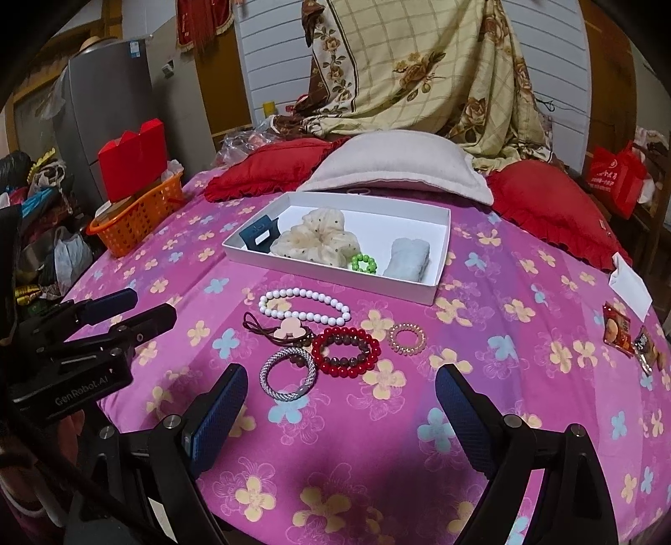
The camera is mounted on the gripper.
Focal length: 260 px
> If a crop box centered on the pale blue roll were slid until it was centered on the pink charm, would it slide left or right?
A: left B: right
A
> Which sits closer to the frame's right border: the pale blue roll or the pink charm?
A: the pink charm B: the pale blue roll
B
